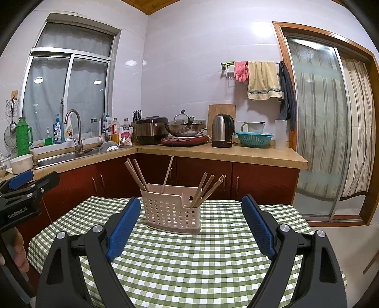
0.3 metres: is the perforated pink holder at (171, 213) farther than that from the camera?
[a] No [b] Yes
b
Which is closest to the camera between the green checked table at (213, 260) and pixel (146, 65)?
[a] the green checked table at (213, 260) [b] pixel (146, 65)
a
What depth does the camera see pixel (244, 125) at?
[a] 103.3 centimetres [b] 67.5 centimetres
a
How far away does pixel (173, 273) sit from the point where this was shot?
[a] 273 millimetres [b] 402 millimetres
a
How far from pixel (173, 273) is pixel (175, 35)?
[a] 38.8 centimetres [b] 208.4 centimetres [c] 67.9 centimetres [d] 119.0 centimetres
b
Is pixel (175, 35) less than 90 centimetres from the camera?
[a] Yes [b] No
b
